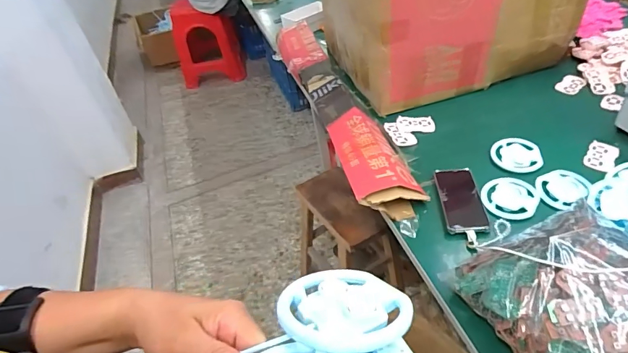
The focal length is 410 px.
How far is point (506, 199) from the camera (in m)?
0.78
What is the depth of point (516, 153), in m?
0.87
